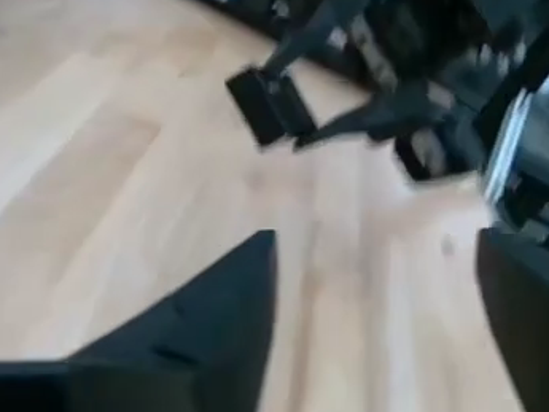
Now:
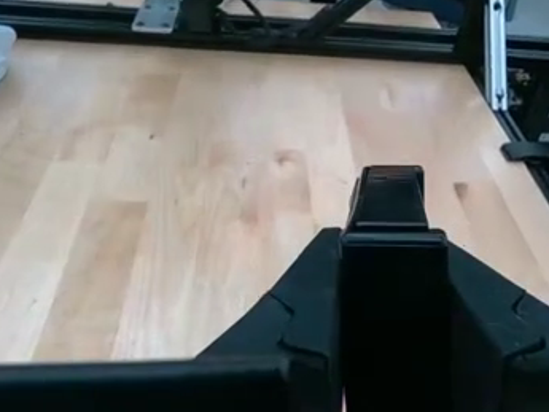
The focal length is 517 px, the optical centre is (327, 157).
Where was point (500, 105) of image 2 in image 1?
[496, 191]
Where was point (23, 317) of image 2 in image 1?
[7, 168]
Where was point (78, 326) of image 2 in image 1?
[62, 201]
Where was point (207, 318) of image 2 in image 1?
[191, 250]
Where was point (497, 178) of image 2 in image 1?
hidden
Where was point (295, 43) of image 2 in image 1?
[331, 63]
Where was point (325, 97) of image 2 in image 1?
hidden
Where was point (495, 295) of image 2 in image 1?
on the gripper
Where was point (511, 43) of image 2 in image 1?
[512, 151]
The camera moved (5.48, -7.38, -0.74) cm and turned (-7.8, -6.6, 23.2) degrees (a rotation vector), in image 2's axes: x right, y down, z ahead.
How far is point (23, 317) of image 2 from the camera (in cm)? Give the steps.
Match in image 1: (7, 168)
Lens distortion: small
Without the rotation = (7, 168) rotated by (7.8, 6.6, -23.2) degrees = (99, 206)
Disparity in y = 206 - 317 = -111 px
Pixels from centre = 206 - 157 = 49 px
Depth = (focal length · move down - pixels from centre · move ahead) / disparity = (517 · (-7.38) - 49 · (-0.74)) / (-111) = (-3815.46 - (-36.26)) / (-111) = -3779.2 / (-111) = 34.0 cm
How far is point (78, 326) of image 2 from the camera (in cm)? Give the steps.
Match in image 1: (62, 201)
Lens distortion: small
Without the rotation = (62, 201) rotated by (7.8, 6.6, -23.2) degrees = (157, 215)
Disparity in y = 215 - 326 = -111 px
Pixels from centre = 215 - 157 = 58 px
Depth = (focal length · move down - pixels from centre · move ahead) / disparity = (517 · (-7.38) - 58 · (-0.74)) / (-111) = (-3815.46 - (-42.92)) / (-111) = -3772.54 / (-111) = 34.0 cm
